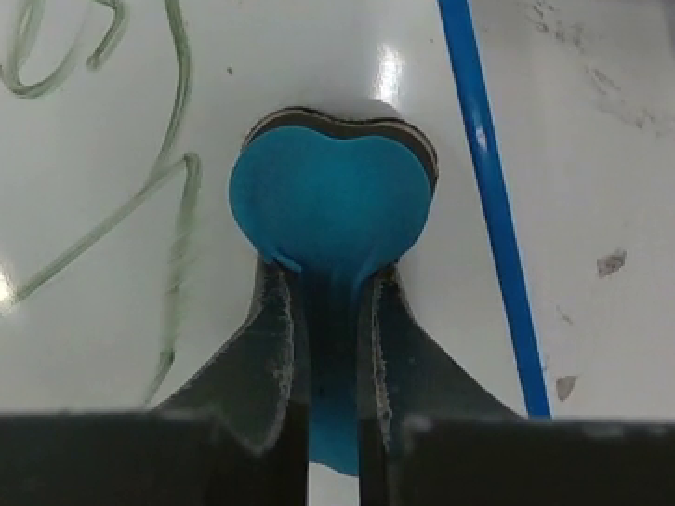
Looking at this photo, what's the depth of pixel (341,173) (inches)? 4.9 inches or so.
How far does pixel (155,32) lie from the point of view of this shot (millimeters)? 139 millimeters from the camera.
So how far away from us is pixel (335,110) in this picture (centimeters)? Roughly 14.6 centimeters.
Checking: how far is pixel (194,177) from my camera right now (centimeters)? 15.2 centimeters or so.
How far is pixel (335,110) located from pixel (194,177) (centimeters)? 3.3 centimeters or so.
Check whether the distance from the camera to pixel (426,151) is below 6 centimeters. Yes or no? no
